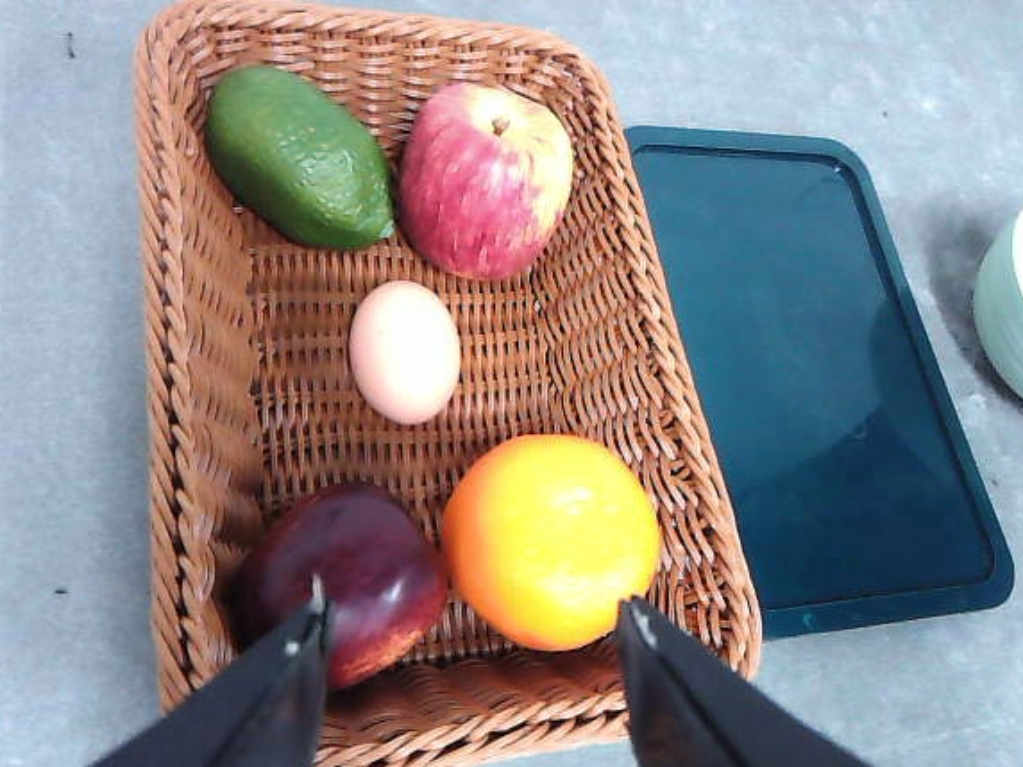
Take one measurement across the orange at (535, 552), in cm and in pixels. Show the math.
Real span ≈ 7.3 cm
Edge pixels: (477, 611), (624, 465)
Apparent span = √((624 − 477)² + (611 − 465)²) = 207 px
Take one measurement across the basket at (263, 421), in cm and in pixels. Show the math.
Real span ≈ 19.7 cm
Edge pixels: (148, 356), (674, 326)
Apparent span = √((674 − 148)² + (356 − 326)²) = 527 px
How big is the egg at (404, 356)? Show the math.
Real span ≈ 5.7 cm
Edge pixels: (404, 281), (404, 424)
Apparent span = 424 − 281 = 143 px
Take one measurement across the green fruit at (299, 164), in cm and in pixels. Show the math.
Real span ≈ 5.4 cm
Edge pixels: (261, 214), (343, 108)
Apparent span = √((343 − 261)² + (214 − 108)²) = 134 px
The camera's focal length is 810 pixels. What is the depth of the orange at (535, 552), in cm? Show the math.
Depth = focal length × real span ÷ apparent span = 810 × 7.3 ÷ 207 = 28.6 cm
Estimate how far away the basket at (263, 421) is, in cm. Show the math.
Depth = focal length × real span ÷ apparent span = 810 × 19.7 ÷ 527 = 30.3 cm
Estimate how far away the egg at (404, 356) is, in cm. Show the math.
Depth = focal length × real span ÷ apparent span = 810 × 5.7 ÷ 143 = 32.3 cm
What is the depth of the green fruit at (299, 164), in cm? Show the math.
Depth = focal length × real span ÷ apparent span = 810 × 5.4 ÷ 134 = 32.6 cm
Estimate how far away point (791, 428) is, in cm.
39.9
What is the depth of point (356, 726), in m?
0.25
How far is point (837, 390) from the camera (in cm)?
41.5
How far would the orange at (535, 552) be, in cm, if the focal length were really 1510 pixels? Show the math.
Depth = focal length × real span ÷ apparent span = 1510 × 7.3 ÷ 207 = 53.3 cm
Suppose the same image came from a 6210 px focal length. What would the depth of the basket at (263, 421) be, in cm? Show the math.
Depth = focal length × real span ÷ apparent span = 6210 × 19.7 ÷ 527 = 232.1 cm
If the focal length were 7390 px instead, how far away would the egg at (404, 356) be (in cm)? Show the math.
Depth = focal length × real span ÷ apparent span = 7390 × 5.7 ÷ 143 = 294.6 cm
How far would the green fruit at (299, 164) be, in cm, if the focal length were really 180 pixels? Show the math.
Depth = focal length × real span ÷ apparent span = 180 × 5.4 ÷ 134 = 7.3 cm
